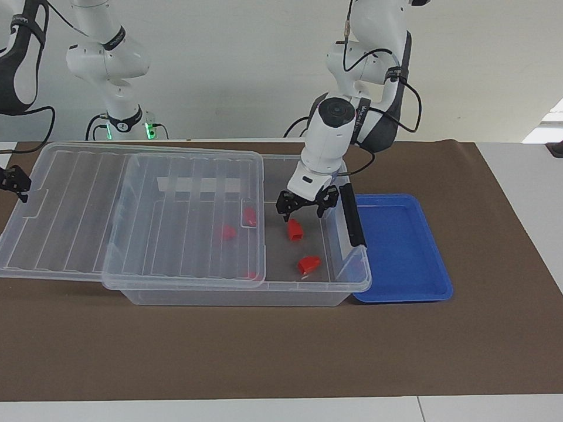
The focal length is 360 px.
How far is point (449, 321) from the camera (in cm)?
89.4
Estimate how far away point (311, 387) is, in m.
0.799
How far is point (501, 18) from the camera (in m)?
1.567
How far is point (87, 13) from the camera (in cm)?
96.1
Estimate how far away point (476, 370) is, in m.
0.828
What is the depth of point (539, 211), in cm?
110.8
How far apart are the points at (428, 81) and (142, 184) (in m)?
1.623
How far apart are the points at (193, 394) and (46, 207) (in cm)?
54.0
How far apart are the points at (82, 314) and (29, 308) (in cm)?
13.6
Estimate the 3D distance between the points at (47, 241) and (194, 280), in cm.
34.0
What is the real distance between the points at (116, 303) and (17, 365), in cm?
24.3
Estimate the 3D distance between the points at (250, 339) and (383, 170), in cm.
70.1
